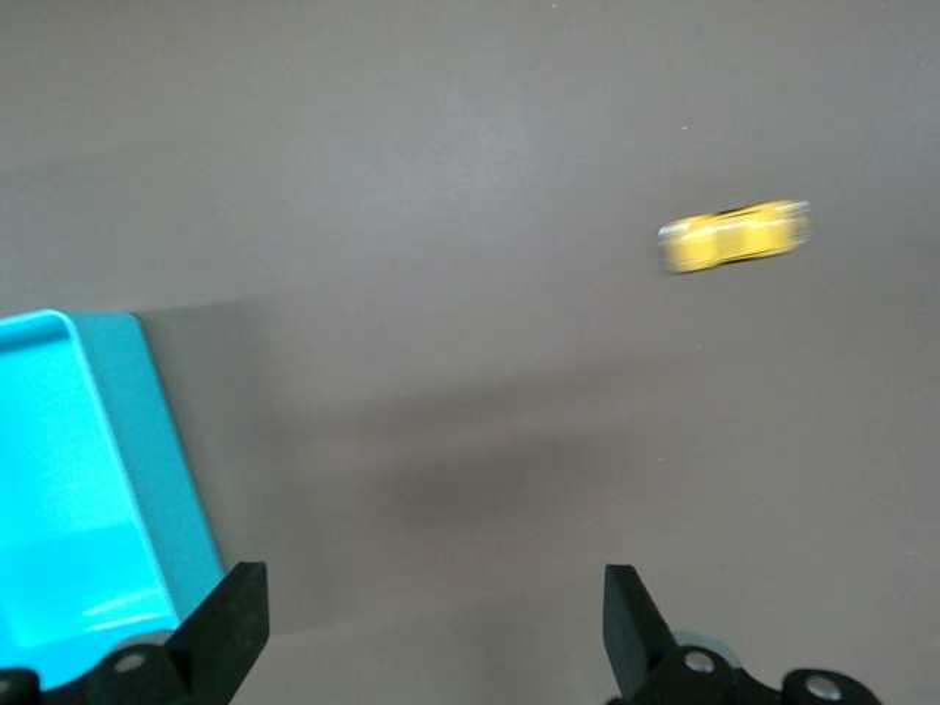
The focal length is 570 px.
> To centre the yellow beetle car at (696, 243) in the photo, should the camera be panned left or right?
Right.
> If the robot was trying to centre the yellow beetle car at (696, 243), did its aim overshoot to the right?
No.
